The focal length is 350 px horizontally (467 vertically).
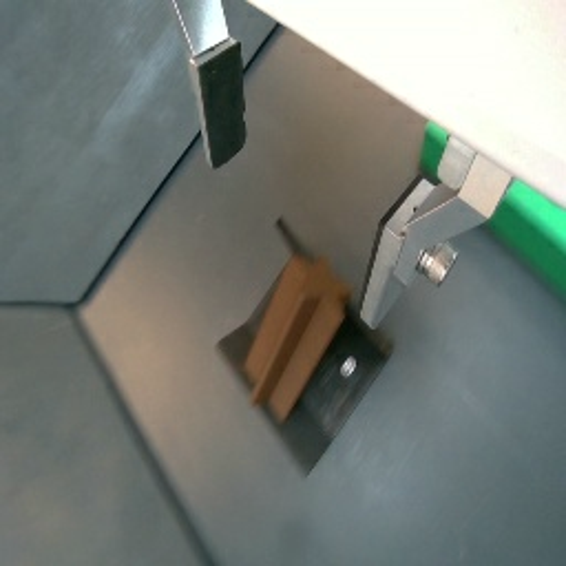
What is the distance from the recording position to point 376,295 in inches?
4.99

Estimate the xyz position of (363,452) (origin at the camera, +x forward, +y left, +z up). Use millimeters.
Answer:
(308, -78, -114)

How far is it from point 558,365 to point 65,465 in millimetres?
444

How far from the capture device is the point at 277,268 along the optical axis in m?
0.360

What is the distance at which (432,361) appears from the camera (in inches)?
12.05

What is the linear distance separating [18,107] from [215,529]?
379 mm

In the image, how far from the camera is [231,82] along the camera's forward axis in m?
0.144

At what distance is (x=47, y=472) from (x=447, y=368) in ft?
1.226

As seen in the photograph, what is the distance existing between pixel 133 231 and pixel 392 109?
1.023ft

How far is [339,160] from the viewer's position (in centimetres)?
36.2

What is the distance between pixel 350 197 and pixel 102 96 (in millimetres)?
279

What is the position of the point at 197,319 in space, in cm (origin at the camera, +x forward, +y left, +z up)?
(37.4, 8.5, -3.0)

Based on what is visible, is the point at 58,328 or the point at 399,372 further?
the point at 58,328

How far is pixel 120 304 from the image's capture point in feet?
1.324

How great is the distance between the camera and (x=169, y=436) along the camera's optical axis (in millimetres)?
360

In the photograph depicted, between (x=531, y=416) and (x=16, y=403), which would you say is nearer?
(x=531, y=416)

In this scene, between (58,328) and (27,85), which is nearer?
(27,85)

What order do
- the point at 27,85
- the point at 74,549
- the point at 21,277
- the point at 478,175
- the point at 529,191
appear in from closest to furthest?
the point at 478,175, the point at 529,191, the point at 74,549, the point at 27,85, the point at 21,277

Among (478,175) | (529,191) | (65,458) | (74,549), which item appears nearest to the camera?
(478,175)

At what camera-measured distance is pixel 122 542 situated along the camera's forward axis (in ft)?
1.012

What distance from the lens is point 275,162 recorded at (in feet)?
1.252

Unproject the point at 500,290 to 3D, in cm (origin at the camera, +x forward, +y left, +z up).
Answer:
(30.1, -19.7, -0.5)

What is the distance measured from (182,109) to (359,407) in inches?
12.21
